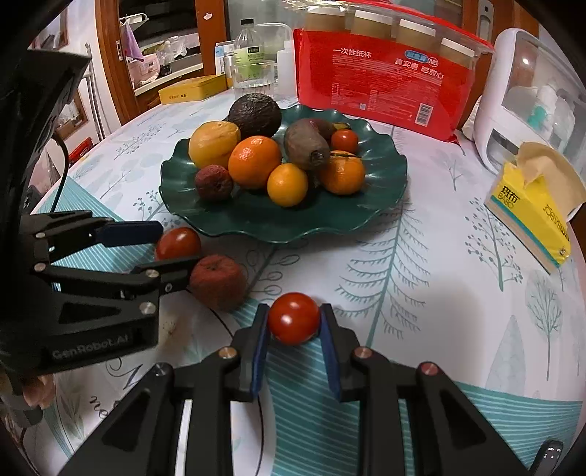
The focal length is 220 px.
Query: Which one's nearer, the wrinkled round red fruit at (214, 184) or the tomato at (293, 316)?
Result: the tomato
Query: Estimate the camera's range to the dark green wavy plate. Spell it out.
Result: one hundred sixty-seven millimetres
Query: How much is the width of the tomato at (293, 316)? Spell it out.
Result: twenty-seven millimetres
Query: What's the camera's distance to the orange at (255, 157)? Spell it out.
Result: one hundred fifty-three millimetres
